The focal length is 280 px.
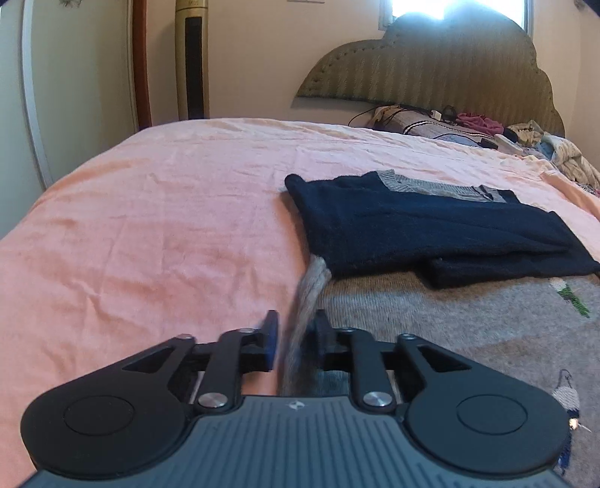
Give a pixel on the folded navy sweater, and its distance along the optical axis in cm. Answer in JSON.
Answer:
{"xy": [412, 229], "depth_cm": 22.2}

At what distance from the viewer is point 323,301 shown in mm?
174

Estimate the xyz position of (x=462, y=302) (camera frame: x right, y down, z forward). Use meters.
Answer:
(0.122, 0.038, 0.177)

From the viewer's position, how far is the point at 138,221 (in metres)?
0.239

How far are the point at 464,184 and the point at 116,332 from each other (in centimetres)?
46.3

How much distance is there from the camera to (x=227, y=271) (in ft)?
0.646

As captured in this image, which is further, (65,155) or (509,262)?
(65,155)

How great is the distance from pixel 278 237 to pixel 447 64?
146.5 cm

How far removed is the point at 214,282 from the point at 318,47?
4.137 feet

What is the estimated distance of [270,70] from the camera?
1.074 meters

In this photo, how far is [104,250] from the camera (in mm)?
202

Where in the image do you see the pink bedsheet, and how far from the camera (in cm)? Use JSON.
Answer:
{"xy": [168, 225], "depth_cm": 23.6}

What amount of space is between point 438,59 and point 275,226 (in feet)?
4.658

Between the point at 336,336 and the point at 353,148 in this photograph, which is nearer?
the point at 336,336

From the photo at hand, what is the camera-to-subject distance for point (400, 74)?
3.575ft

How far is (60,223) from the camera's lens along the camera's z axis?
0.231 meters

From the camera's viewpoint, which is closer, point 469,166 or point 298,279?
point 298,279

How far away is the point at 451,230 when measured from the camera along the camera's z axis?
0.227 metres

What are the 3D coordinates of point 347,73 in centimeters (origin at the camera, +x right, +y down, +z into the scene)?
(23.6, -80.5, 108.7)
